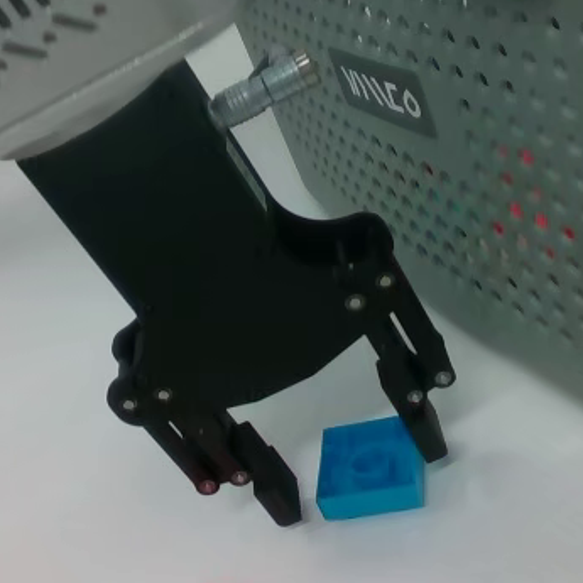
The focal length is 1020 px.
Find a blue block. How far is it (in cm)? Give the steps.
Pixel: (372, 465)
Edges: (319, 477), (423, 459)
Apparent size = √((423 − 319)² + (477 − 459)²) = 106 px
Actual size ≈ 3.3 cm
Distance = focal length × actual size ÷ apparent size = 1020 × 3.3 ÷ 106 = 31.8 cm
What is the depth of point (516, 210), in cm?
28.0
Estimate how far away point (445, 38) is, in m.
0.261
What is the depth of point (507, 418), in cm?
32.9
